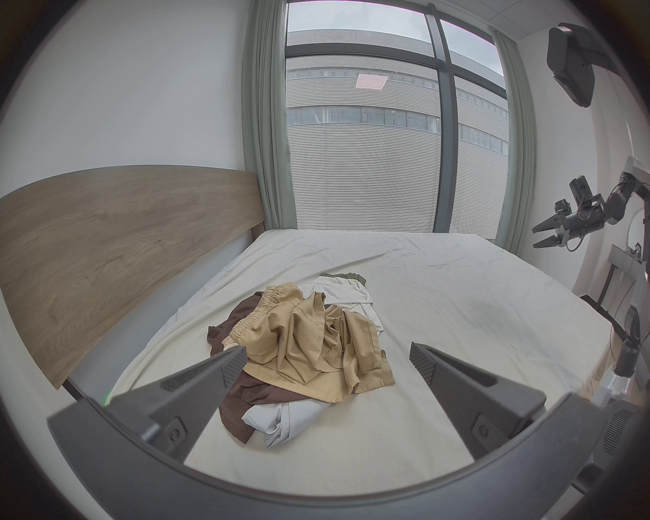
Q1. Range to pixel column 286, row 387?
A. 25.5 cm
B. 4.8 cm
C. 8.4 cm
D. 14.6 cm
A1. A

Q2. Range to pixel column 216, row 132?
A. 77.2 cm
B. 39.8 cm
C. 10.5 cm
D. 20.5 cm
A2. A

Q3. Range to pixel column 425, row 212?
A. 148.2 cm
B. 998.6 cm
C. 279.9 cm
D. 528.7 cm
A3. A

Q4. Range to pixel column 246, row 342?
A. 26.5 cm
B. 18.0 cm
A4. A

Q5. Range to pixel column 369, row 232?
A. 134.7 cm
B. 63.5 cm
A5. A

